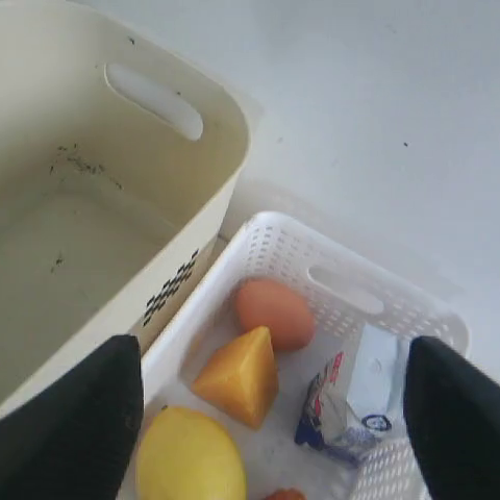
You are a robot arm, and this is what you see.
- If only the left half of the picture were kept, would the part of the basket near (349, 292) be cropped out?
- Yes
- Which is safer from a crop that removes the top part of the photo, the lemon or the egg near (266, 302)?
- The lemon
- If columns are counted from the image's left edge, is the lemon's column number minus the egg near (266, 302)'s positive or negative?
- Negative
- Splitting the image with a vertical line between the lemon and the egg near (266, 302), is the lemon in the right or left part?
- Left
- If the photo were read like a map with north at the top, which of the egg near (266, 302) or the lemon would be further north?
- The egg
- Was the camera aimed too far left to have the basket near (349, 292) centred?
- Yes
